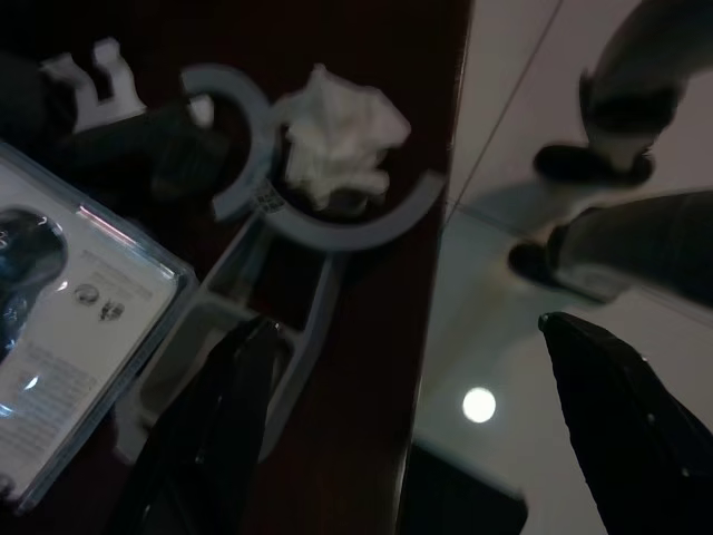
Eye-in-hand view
Operator: Do you think the crumpled white paper ball or pixel (187, 399) is closer to the camera? Answer in a sentence.
Robot: Pixel (187, 399) is nearer the lens.
Operator: Calculate the distance from pixel (351, 192) to pixel (125, 313). Answer in a sentence.
Robot: My estimate is 94 mm.
